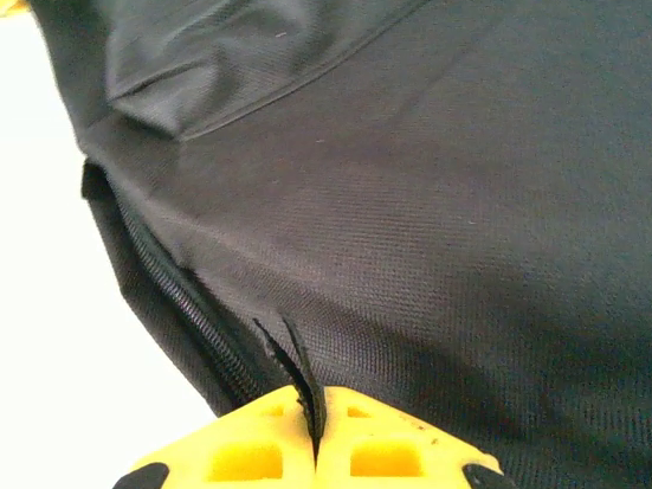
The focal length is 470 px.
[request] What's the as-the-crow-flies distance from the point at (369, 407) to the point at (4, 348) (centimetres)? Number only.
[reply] 34
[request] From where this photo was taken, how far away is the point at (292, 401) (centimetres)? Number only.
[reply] 8
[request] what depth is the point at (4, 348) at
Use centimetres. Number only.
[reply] 32
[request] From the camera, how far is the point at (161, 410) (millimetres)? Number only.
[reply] 270
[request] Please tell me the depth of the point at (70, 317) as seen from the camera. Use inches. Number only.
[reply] 12
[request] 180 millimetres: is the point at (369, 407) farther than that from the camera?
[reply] No
